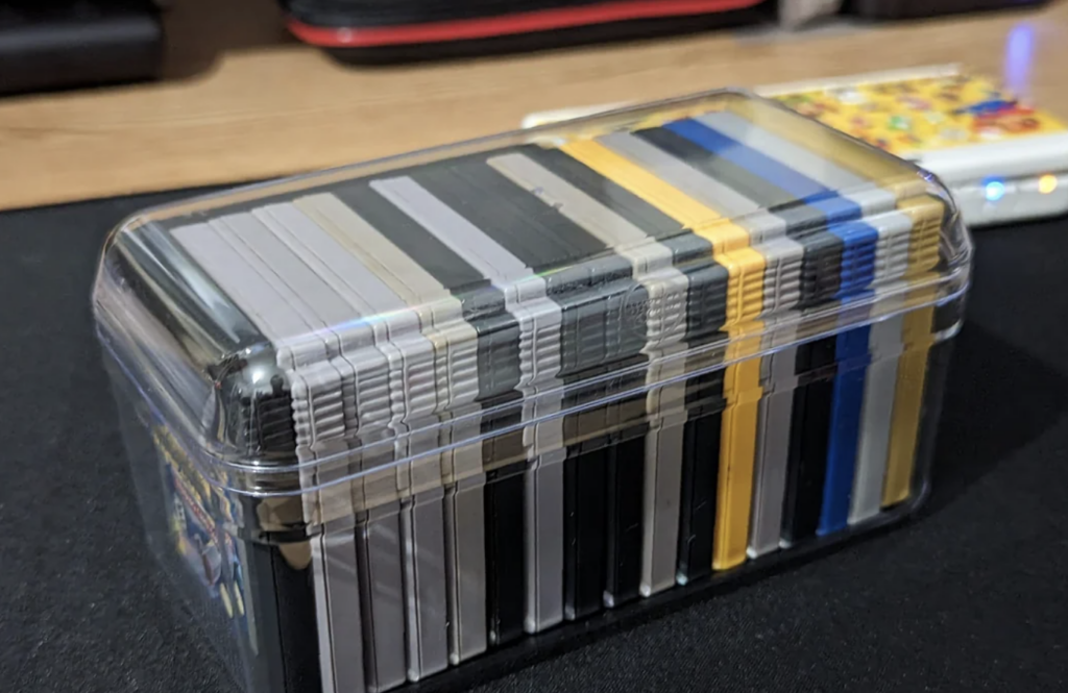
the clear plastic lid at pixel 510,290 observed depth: 12 inches.
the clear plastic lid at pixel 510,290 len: 6 inches.
